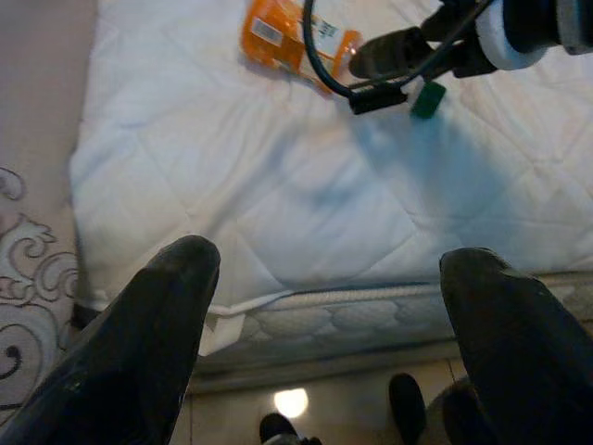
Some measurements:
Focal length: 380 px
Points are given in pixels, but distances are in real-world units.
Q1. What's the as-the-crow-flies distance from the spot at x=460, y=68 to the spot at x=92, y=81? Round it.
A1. 30 cm

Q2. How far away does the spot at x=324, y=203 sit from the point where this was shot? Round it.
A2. 31 cm

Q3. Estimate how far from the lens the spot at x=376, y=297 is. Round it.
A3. 35 cm

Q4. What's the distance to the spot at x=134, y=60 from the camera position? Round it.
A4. 35 cm

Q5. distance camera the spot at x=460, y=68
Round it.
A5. 25 cm

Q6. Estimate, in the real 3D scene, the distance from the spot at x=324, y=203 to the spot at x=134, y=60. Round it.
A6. 22 cm

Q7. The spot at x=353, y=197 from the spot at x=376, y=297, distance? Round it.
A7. 10 cm

